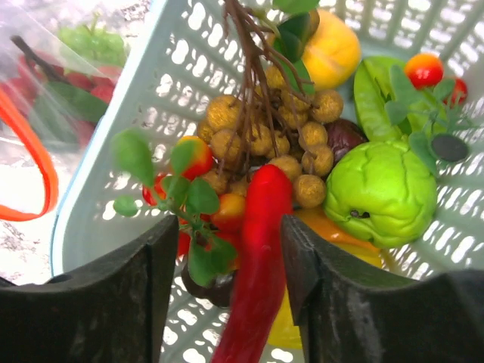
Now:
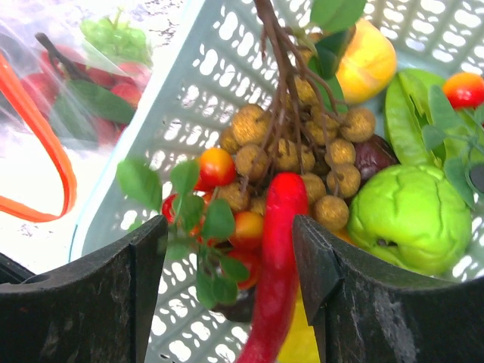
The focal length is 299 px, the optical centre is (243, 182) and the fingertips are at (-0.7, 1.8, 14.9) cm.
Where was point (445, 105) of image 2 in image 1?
[406, 83]
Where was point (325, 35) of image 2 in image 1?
[287, 17]
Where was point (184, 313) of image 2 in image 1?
[170, 301]
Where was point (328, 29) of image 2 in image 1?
[289, 11]
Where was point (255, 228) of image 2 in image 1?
[235, 209]
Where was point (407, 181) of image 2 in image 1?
[374, 154]
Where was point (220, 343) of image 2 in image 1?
[207, 328]
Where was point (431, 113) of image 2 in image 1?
[393, 91]
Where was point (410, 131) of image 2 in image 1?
[378, 112]
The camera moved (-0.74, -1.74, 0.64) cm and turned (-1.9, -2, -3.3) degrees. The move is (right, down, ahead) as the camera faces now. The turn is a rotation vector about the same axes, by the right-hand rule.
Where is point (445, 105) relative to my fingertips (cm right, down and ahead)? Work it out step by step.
In image 1: (406, 83)
Lens distortion: small
With the camera's turn undone = (406, 83) rotated by (1.9, 2, 3.3) degrees = (428, 80)
Parallax in y = 80 - 105 = -25 px
Pixels from centre = 80 - 182 = -102 px
Depth = (focal length * move down - pixels from centre * move ahead) / parallax = (299 * (-1.74) - (-102) * 0.64) / (-25) = (-520.26 - (-65.28)) / (-25) = -454.98 / (-25) = 18.2 cm
Right of the camera ≈ 12.5 cm
Down from the camera ≈ -4.8 cm
From the fingertips = (right, down, depth) - fingertips = (12.5, -4.8, 18.2) - (-0.7, 1.8, 14.9) = (13.2, -6.6, 3.3) cm
Between the fingers? no
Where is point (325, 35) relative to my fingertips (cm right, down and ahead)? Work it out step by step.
In image 1: (287, 17)
Lens distortion: small
With the camera's turn undone = (287, 17) rotated by (1.9, 2, 3.3) degrees = (309, 6)
Parallax in y = 6 - 35 = -29 px
Pixels from centre = 6 - 182 = -176 px
Depth = (focal length * move down - pixels from centre * move ahead) / parallax = (299 * (-1.74) - (-176) * 0.64) / (-29) = (-520.26 - (-112.64)) / (-29) = -407.62 / (-29) = 14.1 cm
Right of the camera = (x - centre x) * depth / focal length = (325 - 243) * 14.1 / 299 = 3.9 cm
Down from the camera = (y - centre y) * depth / focal length = (35 - 182) * 14.1 / 299 = -6.9 cm
From the fingertips = (right, down, depth) - fingertips = (3.9, -6.9, 14.1) - (-0.7, 1.8, 14.9) = (4.6, -8.7, -0.8) cm
Between the fingers? no
